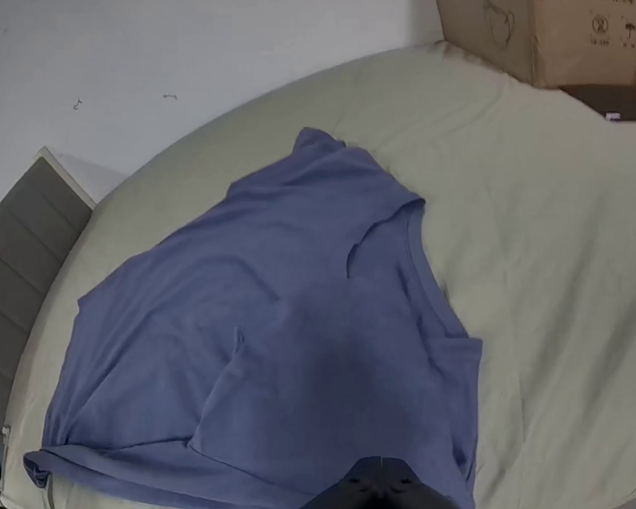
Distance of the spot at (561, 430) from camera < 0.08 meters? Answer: Nope.
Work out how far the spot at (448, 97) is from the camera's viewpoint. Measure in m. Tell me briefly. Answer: From the viewpoint of this photo, the spot at (448, 97) is 0.524 meters away.
